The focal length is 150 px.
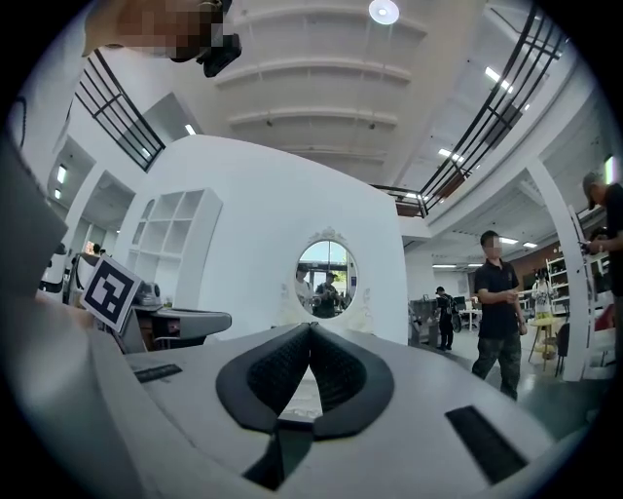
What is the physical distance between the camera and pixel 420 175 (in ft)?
13.738

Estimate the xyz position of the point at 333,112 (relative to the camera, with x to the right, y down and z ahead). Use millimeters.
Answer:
(632, -4023, 3419)

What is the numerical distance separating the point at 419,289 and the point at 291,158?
454.1cm

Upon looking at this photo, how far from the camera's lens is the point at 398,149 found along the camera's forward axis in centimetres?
384.8

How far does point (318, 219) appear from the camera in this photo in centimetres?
119.0

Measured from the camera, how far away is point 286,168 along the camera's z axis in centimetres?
140.9

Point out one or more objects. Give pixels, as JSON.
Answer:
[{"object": "mirror", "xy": [324, 278]}]

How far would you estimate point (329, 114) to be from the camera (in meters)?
3.482

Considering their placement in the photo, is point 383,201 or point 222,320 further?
point 383,201

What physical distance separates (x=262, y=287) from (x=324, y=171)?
1.226 meters

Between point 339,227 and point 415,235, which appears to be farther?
point 415,235

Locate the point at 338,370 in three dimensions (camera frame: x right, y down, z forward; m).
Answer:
(0.016, 0.073, 0.073)

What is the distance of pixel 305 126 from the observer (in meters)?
3.871

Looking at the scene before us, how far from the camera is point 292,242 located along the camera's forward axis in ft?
3.716

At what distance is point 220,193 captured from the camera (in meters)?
1.332

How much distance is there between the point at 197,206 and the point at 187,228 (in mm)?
233

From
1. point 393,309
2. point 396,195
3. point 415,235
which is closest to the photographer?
point 393,309

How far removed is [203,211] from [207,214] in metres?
0.056
